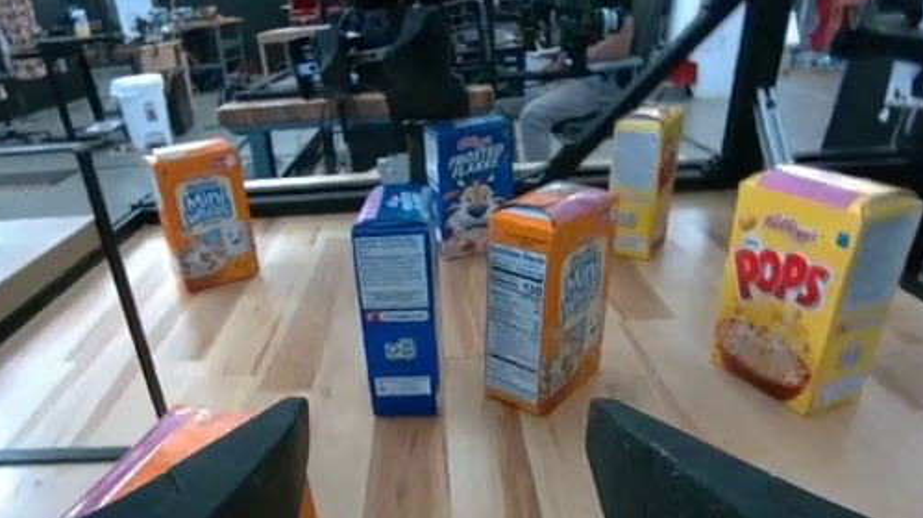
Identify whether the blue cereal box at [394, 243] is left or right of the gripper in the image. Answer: left
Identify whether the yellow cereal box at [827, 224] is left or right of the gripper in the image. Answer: right
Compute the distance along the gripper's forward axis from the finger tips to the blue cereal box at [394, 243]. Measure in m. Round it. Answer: Roughly 0.21 meters.
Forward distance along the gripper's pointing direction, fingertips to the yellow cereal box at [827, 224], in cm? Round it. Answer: Roughly 20 centimeters ahead of the tips.
